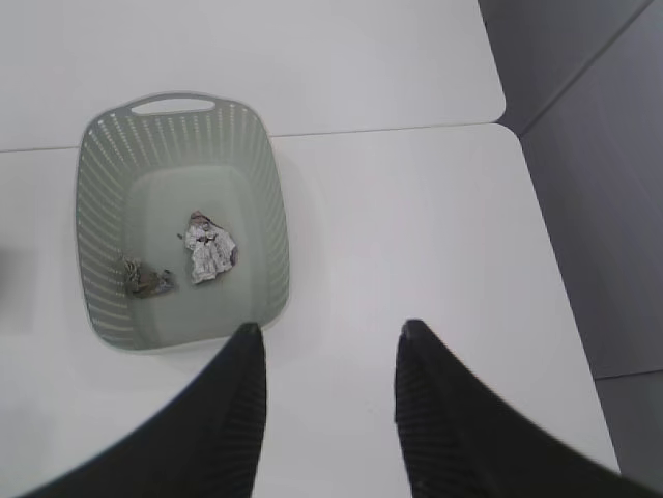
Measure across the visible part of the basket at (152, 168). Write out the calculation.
True span ≈ 16.2 cm
Opposite edges: (76, 235), (282, 201)
Span in pixels = √((282 − 76)² + (235 − 201)²) = 209 px
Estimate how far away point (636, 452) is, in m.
0.66
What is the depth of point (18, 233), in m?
0.47
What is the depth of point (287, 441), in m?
0.45
